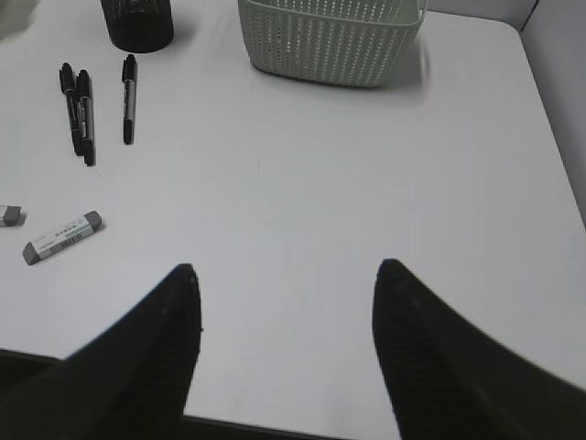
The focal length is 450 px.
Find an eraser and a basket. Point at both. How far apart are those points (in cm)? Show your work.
Eraser: pixel (80, 228), depth ~ 36.8 cm
Basket: pixel (334, 41), depth ~ 46.6 cm
Difference across the image ~ 28.6 cm
Depth difference = 46.6 - 36.8 = 9.8 cm
Total distance = sqrt(difference across the image**2 + depth difference**2) = sqrt(28.6**2 + 9.8**2) = 30.2 cm
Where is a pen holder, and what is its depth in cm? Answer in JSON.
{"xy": [139, 25], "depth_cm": 50.8}
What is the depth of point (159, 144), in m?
0.443
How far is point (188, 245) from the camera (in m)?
0.377
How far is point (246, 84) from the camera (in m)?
0.509
